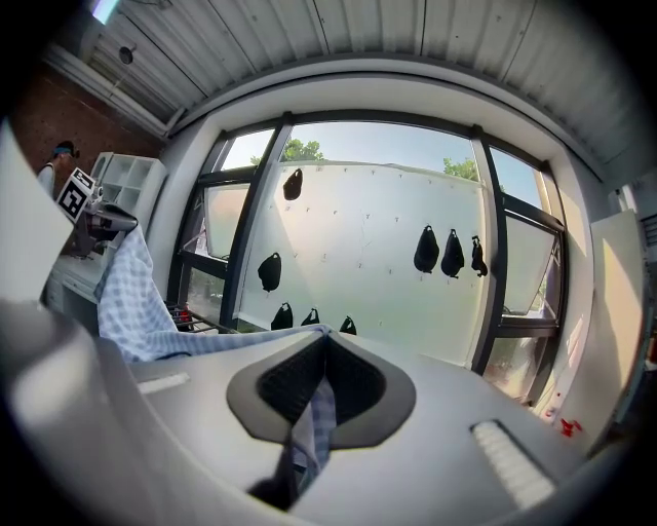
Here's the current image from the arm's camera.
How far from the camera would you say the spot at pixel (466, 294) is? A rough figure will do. 29 inches
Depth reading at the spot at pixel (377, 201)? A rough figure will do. 36 inches
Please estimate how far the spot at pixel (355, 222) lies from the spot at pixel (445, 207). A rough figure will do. 23 inches
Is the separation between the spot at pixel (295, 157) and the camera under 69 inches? yes
